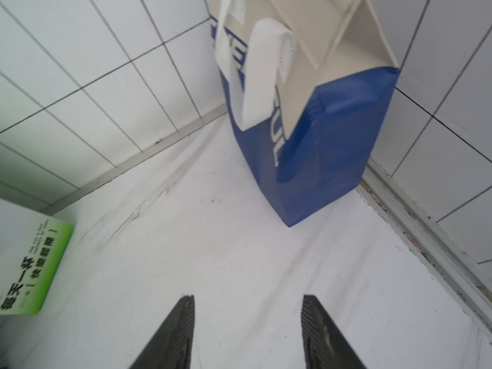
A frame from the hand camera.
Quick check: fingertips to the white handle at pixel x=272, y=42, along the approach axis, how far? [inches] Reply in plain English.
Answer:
That'd be 4.4 inches.
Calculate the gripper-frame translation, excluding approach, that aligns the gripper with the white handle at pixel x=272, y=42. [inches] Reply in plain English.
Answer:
0.6 inches to the right and 3.6 inches up to line up with the white handle at pixel x=272, y=42.
